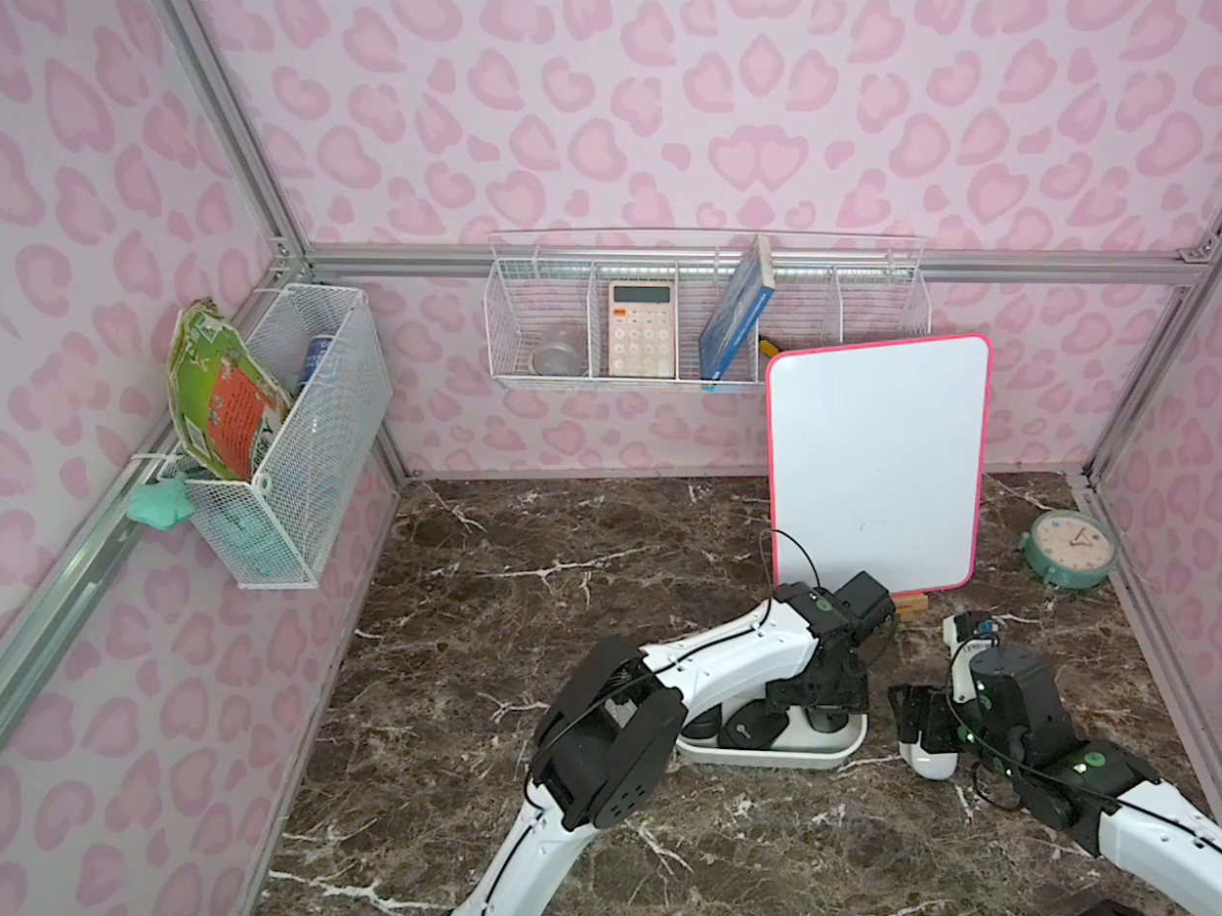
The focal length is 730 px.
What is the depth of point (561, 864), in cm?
60.9
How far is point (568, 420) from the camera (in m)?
1.194
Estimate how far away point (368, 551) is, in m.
1.194
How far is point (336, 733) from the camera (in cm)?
94.5
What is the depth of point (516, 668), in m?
1.004
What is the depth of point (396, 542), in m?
1.148
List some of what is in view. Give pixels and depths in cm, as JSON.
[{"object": "white computer mouse", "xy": [934, 766], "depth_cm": 89.8}, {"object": "pink framed whiteboard", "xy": [877, 460], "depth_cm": 91.3}, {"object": "mint green alarm clock", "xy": [1066, 550], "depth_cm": 109.0}]
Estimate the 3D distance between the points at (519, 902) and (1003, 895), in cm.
53.7
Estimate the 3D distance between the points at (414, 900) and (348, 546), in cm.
55.6
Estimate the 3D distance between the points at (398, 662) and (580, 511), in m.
0.356
